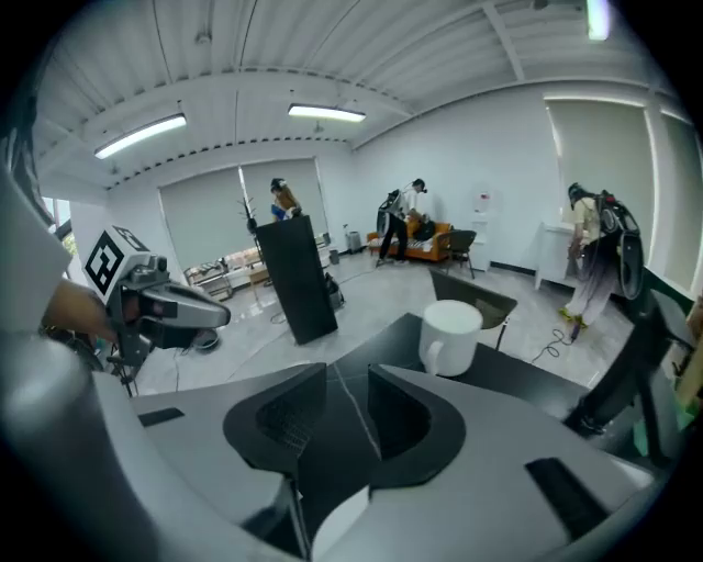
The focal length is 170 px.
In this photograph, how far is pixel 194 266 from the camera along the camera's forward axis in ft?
8.849

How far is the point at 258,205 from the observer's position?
307.9 centimetres

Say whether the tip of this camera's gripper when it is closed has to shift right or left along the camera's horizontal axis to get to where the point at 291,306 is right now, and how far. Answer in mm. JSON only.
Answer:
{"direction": "left", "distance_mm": 438}

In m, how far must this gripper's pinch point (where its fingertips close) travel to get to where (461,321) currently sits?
0.184

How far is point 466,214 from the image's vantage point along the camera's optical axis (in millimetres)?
2255

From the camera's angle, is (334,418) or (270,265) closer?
(334,418)

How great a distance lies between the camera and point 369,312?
1.745 meters

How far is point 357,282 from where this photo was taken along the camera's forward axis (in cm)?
250.1

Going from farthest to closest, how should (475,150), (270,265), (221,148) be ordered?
(221,148), (475,150), (270,265)

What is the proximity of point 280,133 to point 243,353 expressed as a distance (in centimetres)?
377.0

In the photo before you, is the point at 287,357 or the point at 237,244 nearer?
the point at 287,357

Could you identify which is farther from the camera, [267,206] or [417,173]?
[267,206]

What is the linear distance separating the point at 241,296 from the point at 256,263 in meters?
0.766

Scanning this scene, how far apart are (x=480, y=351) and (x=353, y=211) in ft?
14.252

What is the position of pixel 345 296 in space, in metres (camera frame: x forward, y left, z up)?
(2.154, 0.038, -0.193)

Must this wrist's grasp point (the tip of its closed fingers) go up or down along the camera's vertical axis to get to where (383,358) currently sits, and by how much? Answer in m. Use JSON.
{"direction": "down", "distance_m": 0.084}

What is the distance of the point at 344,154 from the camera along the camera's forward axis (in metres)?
3.536

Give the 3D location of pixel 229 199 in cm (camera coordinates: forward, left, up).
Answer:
(273.3, 241.5, 168.5)

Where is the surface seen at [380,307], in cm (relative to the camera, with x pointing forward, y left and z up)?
(178.1, -35.2, -28.1)

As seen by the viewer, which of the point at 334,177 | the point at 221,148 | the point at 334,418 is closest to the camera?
the point at 334,418

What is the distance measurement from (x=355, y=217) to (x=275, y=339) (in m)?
3.604

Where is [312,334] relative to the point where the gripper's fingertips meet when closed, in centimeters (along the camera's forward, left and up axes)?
(130.9, 31.0, -40.8)

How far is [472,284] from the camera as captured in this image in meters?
0.642

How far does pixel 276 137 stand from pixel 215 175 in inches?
56.29

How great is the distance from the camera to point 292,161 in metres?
3.140

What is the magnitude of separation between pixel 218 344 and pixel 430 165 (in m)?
4.124

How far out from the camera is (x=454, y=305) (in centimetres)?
23.0
